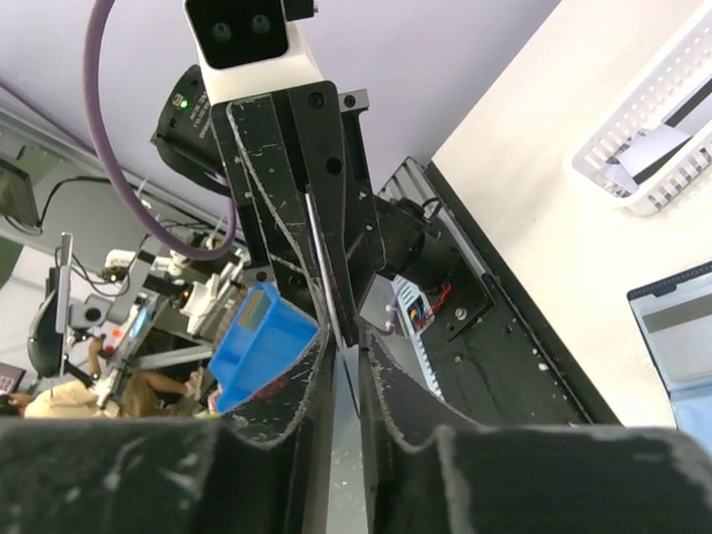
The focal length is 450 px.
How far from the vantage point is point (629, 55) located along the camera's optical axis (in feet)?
1.580

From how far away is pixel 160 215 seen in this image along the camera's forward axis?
78.0 cm

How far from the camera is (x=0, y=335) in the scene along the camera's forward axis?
3176 mm

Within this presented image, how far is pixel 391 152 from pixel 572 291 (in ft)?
1.567

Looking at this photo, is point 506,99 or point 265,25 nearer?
point 265,25

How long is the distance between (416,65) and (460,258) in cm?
36.3

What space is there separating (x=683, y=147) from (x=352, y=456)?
47.5 cm

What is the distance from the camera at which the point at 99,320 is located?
2.367 ft

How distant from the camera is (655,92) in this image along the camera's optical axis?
41.3 centimetres

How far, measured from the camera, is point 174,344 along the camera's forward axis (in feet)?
10.186

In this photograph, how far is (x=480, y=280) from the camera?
51.2cm

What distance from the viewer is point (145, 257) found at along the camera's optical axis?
0.766 meters

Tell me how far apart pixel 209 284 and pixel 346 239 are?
1.298m

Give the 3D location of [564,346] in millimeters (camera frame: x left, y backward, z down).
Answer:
(-185, -396, 71)

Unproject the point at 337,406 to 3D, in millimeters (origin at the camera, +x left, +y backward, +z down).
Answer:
(26, -646, 201)

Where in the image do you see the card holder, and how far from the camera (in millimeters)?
(687,340), 295 millimeters

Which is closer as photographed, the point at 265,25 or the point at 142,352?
the point at 265,25
